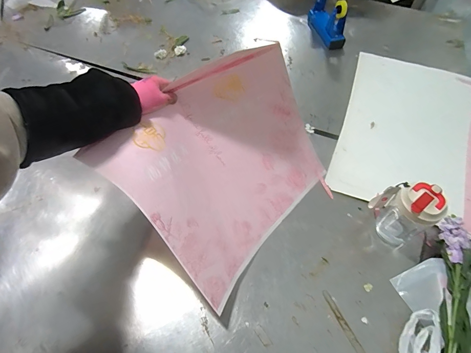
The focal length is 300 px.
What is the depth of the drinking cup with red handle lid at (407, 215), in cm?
61.8
